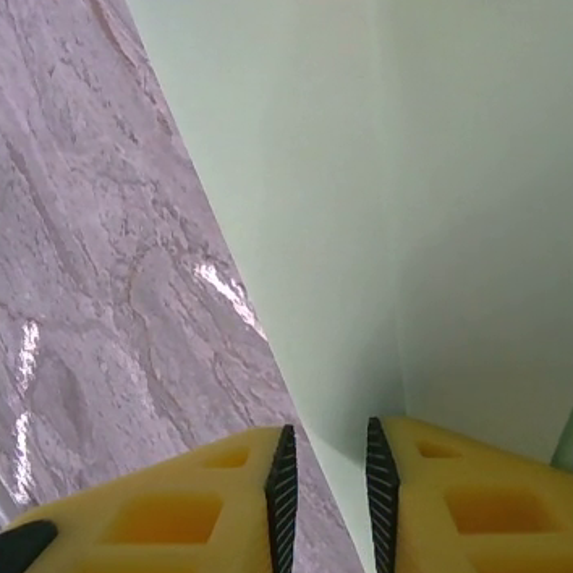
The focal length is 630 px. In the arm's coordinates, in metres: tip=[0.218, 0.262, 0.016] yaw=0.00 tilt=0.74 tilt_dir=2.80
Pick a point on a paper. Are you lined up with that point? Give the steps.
Paper: at (536, 115)
Where the gripper would land if it went straight down: (361, 433)
Gap right in the image ≈ 0.026 m
Gap up in the image ≈ 0.050 m
Image right, in the arm's axes = (cos(yaw), sin(yaw)) = (cos(0.00), sin(0.00)) = (1.000, 0.000)
Image up, in the arm's axes = (-sin(yaw), cos(yaw)) = (0.000, 1.000)
Move = gap right × image right + gap up × image up = 0.026 × (1.000, 0.000) + 0.050 × (0.000, 1.000) = (0.026, 0.050) m
New position = tip + move = (0.218, 0.262) + (0.026, 0.050) = (0.244, 0.312) m
Length of the move = √(0.026² + 0.050²) = 0.056 m
Lined up (within 0.02 m)? 0.056 ≥ 0.02, so no
